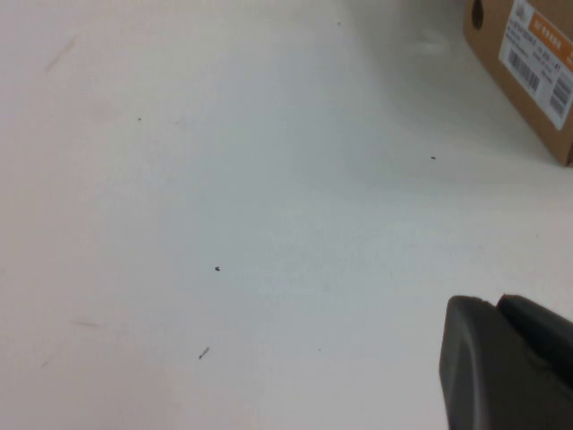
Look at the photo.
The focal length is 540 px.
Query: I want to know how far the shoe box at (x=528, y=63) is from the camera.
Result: Approximately 388 mm
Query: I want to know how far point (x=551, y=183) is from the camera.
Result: Approximately 345 mm
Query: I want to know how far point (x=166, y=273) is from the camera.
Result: Approximately 282 mm
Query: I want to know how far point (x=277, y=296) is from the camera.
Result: Approximately 272 mm
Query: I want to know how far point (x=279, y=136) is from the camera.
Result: Approximately 377 mm
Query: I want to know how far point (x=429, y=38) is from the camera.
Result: Approximately 499 mm
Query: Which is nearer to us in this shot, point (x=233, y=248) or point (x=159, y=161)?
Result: Point (x=233, y=248)
